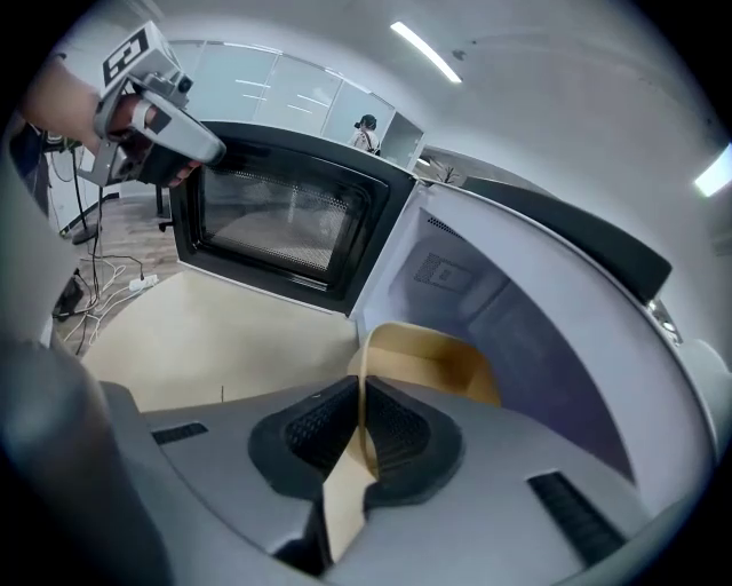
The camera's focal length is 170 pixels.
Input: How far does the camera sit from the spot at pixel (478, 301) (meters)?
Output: 0.331 meters
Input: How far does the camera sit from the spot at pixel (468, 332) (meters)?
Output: 0.347 meters
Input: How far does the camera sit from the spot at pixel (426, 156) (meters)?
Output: 3.922 meters
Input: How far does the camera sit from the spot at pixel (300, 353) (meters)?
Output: 0.243 meters
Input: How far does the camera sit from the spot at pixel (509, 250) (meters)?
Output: 0.077 meters
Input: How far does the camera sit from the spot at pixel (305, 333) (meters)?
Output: 0.270 meters
